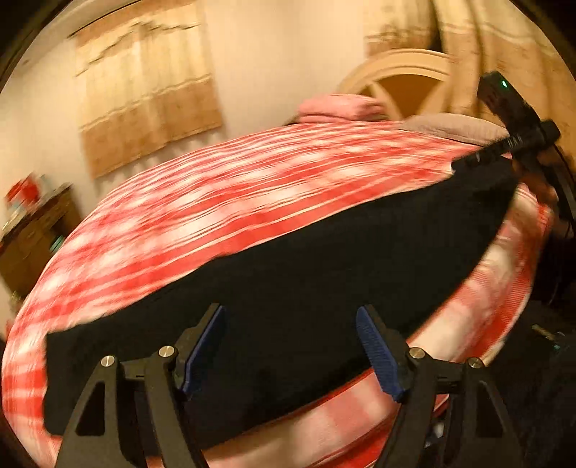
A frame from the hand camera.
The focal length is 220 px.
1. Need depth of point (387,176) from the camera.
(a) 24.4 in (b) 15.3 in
b
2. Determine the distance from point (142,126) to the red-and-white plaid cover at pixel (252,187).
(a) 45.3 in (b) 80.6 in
b
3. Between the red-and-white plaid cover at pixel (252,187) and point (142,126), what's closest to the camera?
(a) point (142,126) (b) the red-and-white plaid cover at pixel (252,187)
b
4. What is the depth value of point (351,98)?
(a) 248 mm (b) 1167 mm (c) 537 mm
b
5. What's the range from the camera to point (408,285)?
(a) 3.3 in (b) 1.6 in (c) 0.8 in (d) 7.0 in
d
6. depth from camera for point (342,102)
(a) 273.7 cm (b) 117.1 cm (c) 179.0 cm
b
